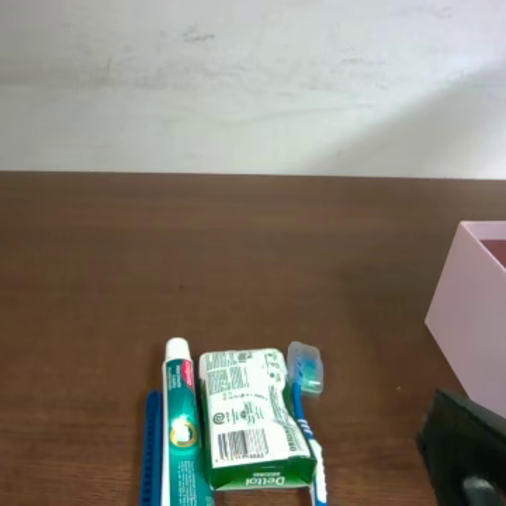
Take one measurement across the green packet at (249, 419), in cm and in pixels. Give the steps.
Actual size: about 4.9 cm
Edge pixels: (204, 423), (290, 417)
Size in pixels = sqrt((290 - 204)^2 + (423 - 417)^2) = 86 px
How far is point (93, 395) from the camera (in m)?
0.307
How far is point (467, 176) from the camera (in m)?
0.613
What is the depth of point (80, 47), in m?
0.542
